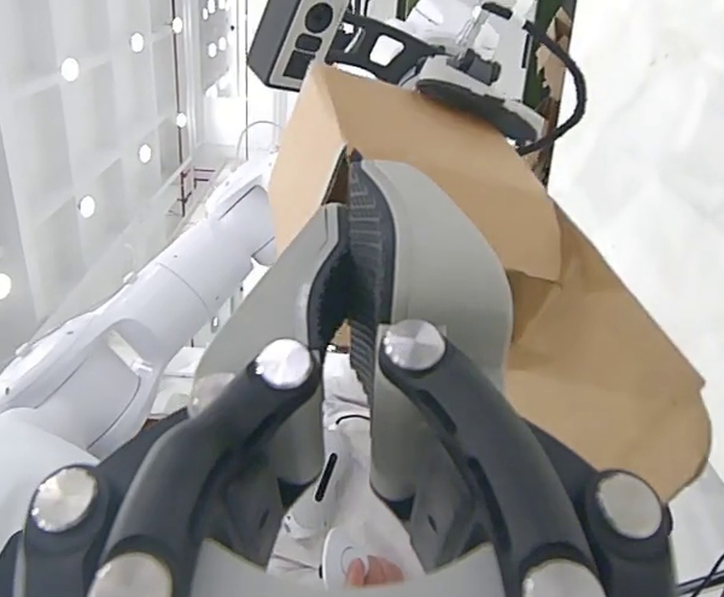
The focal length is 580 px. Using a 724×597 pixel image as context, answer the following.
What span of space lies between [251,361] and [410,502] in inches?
1.33

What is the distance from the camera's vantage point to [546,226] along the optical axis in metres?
0.192

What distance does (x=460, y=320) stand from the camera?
0.100 meters

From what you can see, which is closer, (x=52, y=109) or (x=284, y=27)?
(x=284, y=27)

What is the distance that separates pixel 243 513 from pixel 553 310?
13.2 centimetres

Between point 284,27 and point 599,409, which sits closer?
point 599,409

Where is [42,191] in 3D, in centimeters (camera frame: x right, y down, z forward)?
(-303.7, -100.7, 532.2)

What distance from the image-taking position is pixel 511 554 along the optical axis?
6.6 centimetres

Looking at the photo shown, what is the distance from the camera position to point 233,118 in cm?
688.6

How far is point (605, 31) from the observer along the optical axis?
1.795 ft

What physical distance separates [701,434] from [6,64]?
5.965m

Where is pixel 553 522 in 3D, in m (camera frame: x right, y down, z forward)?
(0.021, 0.025, 0.068)

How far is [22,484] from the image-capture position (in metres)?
0.381

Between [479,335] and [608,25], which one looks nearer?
[479,335]

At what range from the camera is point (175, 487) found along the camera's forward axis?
73 mm

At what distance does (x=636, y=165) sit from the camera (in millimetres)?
501

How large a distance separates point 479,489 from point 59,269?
640.3cm
